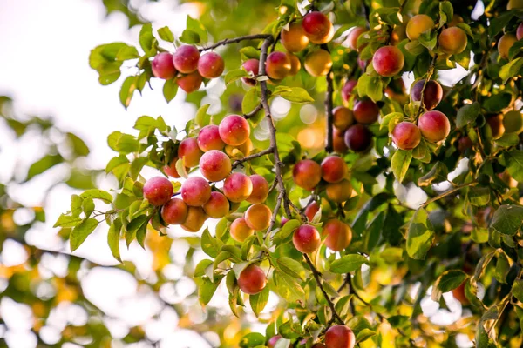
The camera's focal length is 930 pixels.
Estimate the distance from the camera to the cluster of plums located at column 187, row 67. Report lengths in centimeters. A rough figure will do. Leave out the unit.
94

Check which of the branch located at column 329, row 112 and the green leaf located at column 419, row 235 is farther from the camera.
branch

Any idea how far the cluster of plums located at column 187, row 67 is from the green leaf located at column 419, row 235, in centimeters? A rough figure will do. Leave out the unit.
29

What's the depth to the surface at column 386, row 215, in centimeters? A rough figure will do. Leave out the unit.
102

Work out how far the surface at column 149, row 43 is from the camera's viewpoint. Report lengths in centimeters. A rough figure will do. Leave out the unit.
95

